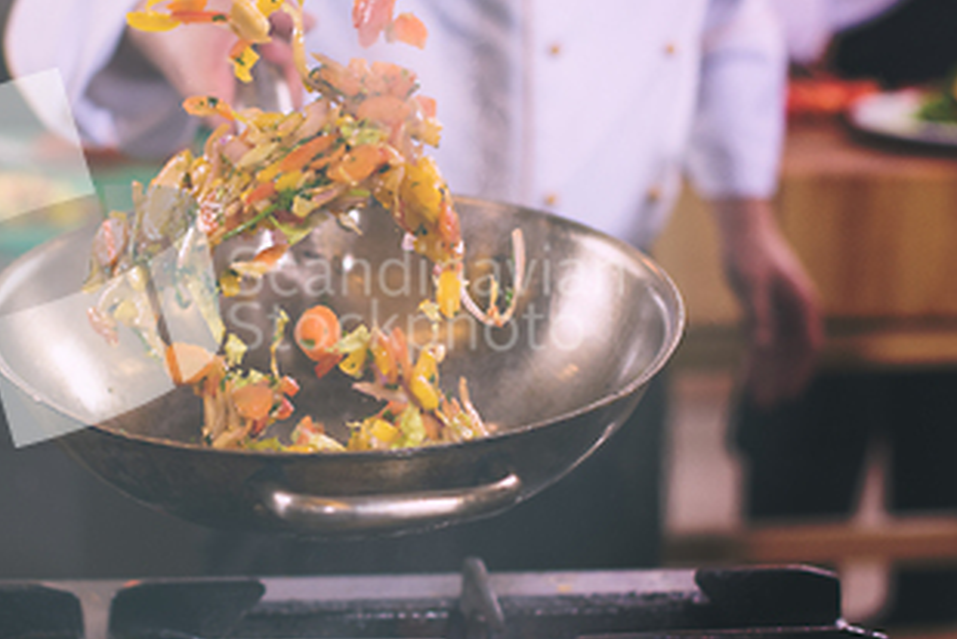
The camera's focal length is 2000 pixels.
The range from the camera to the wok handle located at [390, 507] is 100.9 centimeters.
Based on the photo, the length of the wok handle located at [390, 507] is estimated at 12.5 centimeters.
